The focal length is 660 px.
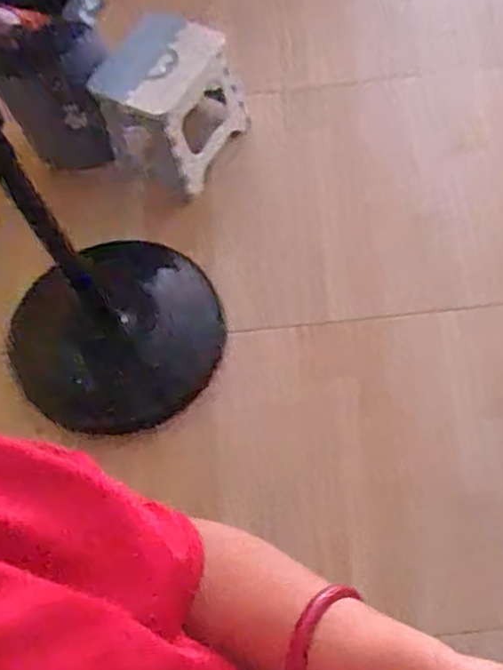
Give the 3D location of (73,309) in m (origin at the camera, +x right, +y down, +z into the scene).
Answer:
(-0.280, -0.025, 1.190)

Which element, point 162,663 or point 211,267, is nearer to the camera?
point 162,663

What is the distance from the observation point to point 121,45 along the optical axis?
1.32 m

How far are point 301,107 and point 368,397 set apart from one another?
0.69 metres

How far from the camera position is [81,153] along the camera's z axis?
1407mm

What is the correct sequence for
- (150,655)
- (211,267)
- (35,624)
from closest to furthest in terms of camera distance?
(35,624) → (150,655) → (211,267)

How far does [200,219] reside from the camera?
5.169ft

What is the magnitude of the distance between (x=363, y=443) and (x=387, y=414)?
0.230ft

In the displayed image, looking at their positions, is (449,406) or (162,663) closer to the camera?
(162,663)

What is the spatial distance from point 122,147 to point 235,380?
0.50 m

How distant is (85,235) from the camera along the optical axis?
1.59 metres

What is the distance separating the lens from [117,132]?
1355 mm

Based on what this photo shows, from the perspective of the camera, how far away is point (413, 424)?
3.670 ft

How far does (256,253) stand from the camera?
1.61 metres

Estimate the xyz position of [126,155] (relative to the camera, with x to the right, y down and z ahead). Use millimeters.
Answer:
(-213, -306, 1390)

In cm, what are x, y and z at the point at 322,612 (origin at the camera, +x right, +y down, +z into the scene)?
(4.0, 16.2, 36.3)

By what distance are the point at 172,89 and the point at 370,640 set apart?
116.5 centimetres

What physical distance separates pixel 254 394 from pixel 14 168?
45.3cm

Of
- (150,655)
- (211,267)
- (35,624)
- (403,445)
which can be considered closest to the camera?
(35,624)

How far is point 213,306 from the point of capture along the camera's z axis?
1.37 metres

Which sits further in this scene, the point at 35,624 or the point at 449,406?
the point at 449,406

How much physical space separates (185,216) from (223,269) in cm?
14.5

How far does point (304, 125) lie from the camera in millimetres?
1554
